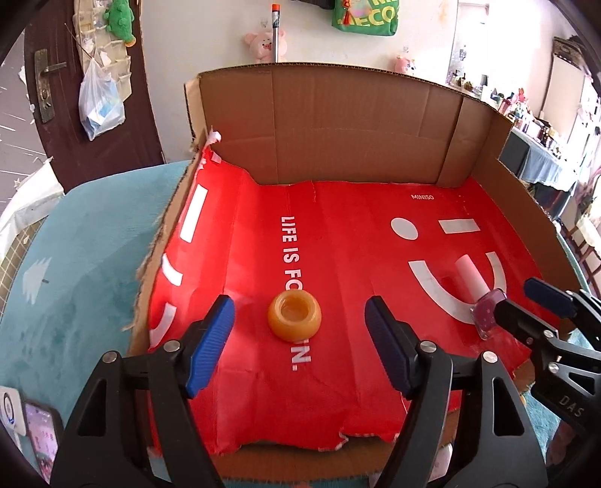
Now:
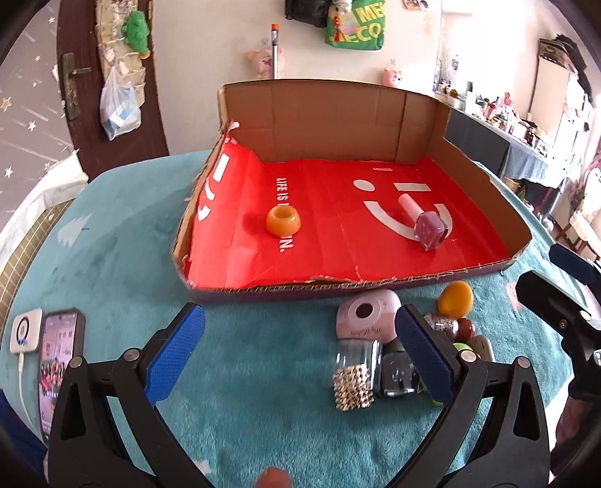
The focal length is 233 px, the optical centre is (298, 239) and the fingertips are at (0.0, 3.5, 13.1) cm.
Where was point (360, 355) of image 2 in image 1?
out of view
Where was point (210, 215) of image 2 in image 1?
[176, 318]
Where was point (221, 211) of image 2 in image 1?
[195, 300]
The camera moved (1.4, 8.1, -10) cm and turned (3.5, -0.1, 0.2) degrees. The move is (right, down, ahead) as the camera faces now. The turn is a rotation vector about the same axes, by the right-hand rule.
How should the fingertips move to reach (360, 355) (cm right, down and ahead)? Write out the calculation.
In image 1: out of view, so can't triangulate
Depth by eye ≈ 13.8 cm
Right of the camera ≈ 4.1 cm
Down from the camera ≈ 7.8 cm
From the fingertips = (right, down, depth) − fingertips = (4.1, 7.8, 13.8) − (0.0, 3.5, 13.1) = (4.1, 4.3, 0.7) cm
Between the fingers? no
